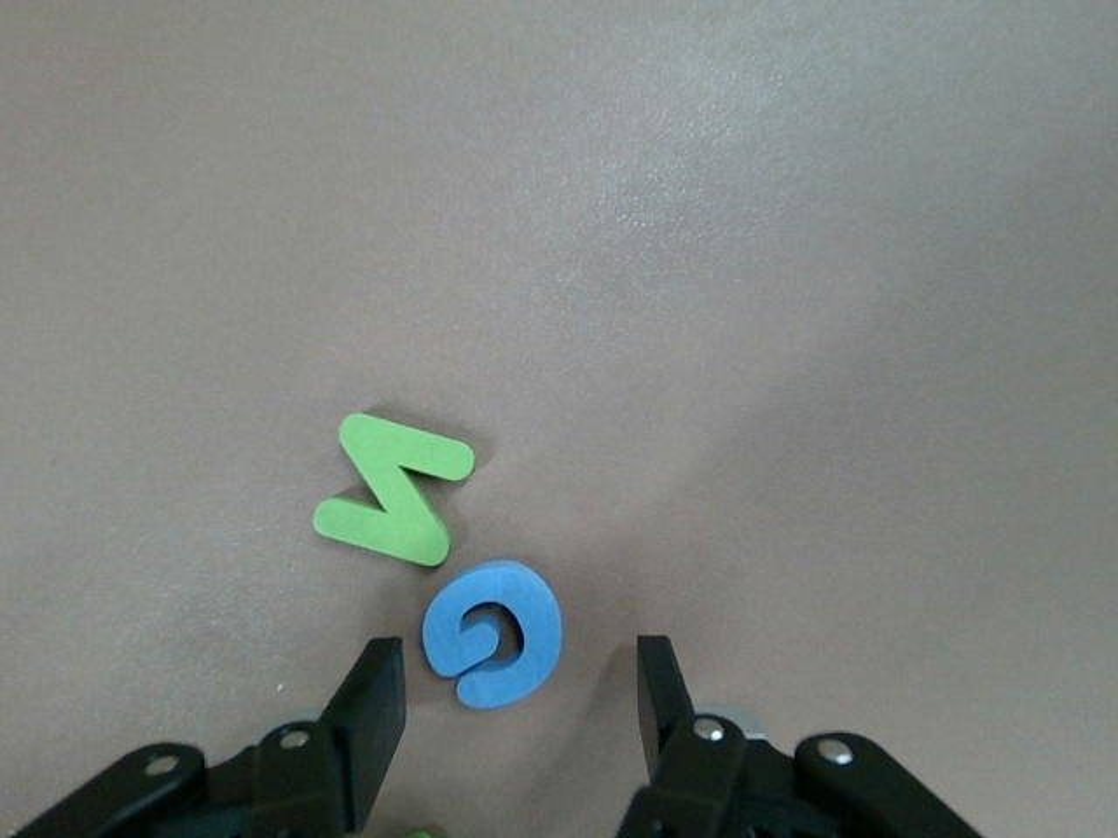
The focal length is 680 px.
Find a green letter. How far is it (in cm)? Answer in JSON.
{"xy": [406, 531], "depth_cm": 15.5}
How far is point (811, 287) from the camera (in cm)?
16.8
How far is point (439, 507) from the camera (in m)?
0.163
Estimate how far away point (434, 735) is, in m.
0.162
